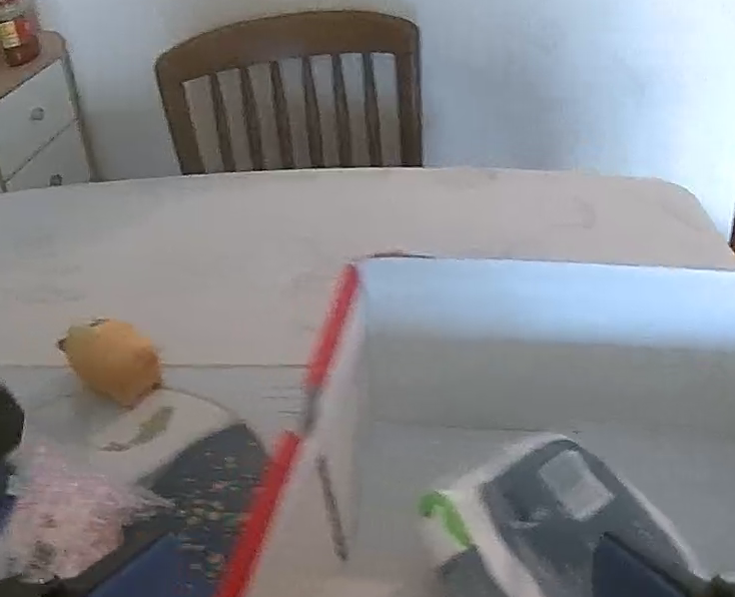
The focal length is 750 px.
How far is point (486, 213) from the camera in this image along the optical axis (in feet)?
2.035

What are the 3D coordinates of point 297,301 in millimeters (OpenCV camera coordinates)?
(-51, 2, 541)

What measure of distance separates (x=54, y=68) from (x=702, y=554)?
1.344 m

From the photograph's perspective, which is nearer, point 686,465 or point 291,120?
point 686,465

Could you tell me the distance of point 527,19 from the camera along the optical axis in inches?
47.23

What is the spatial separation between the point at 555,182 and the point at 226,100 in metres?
0.787

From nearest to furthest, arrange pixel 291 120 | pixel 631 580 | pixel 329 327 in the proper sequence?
1. pixel 631 580
2. pixel 329 327
3. pixel 291 120

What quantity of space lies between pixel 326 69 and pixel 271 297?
2.717ft

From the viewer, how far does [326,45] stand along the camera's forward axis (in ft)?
3.966

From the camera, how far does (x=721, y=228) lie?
53.51 inches

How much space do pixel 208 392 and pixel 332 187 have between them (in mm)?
280

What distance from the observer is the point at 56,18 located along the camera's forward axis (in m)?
1.286

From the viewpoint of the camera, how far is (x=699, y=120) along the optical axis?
4.084 feet

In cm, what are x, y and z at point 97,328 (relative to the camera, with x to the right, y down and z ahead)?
(-17.2, 1.7, 45.3)

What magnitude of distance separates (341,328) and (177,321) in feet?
0.785

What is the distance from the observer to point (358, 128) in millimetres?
1314

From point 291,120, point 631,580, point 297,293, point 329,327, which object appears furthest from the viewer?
point 291,120

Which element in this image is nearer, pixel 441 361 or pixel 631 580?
pixel 631 580

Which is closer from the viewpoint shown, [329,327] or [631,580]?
[631,580]

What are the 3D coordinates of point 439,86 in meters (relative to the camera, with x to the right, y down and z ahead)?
(0.125, -0.379, 1.292)

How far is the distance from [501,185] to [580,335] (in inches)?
12.52

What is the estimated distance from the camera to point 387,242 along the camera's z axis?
595 mm

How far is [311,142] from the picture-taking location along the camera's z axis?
52.25 inches
